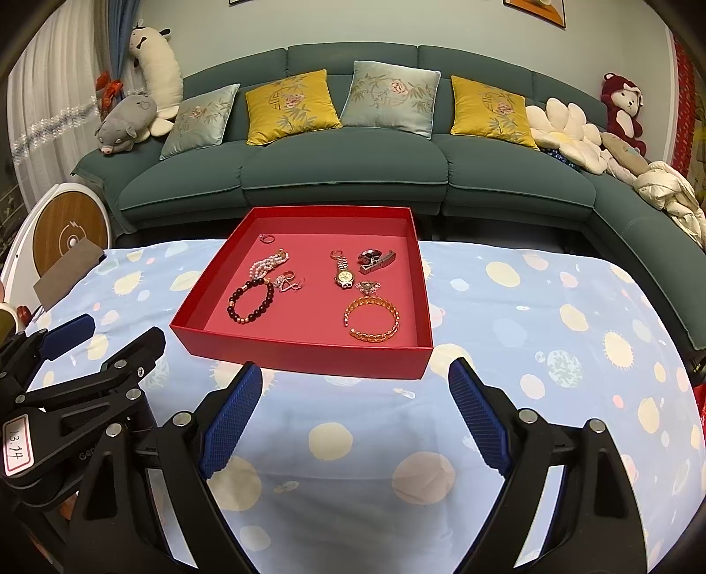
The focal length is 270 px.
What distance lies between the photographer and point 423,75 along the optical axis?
0.937 meters

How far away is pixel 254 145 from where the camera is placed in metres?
0.999

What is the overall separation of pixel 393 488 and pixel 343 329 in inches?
6.38

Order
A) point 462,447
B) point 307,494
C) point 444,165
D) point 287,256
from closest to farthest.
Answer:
point 307,494 → point 462,447 → point 287,256 → point 444,165

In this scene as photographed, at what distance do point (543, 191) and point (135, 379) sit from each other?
42.90 inches

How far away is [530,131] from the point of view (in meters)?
0.916

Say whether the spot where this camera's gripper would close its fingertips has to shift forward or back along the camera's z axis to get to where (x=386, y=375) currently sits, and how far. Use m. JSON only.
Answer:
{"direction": "forward", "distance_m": 0.096}

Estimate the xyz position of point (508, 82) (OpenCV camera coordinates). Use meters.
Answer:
(0.860, -1.126, 0.995)

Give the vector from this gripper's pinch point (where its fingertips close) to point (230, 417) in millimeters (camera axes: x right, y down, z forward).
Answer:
(-43, 7, -52)

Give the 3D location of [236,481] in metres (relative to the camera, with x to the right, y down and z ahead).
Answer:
(-0.092, 0.154, 0.158)

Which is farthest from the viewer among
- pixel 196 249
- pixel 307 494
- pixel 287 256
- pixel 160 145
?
pixel 160 145

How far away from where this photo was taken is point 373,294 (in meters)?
0.312

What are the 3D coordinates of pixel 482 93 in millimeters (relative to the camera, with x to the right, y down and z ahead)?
(604, -904, 931)

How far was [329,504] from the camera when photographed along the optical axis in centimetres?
15.0

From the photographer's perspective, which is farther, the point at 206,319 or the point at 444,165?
the point at 444,165

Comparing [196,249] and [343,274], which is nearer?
[343,274]

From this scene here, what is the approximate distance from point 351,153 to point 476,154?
0.441 meters

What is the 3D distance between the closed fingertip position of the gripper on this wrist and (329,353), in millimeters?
82

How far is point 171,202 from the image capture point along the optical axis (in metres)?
0.857

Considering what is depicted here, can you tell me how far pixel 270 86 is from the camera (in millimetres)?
1010

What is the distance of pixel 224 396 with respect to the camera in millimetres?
81

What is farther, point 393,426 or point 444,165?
point 444,165

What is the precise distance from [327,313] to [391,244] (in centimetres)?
15.2

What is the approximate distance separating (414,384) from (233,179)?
0.900m

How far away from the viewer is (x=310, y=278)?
0.336m

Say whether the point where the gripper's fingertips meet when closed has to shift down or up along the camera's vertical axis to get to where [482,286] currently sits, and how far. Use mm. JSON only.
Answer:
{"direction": "up", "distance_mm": 36}

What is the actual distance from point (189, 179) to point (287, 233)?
0.747 m
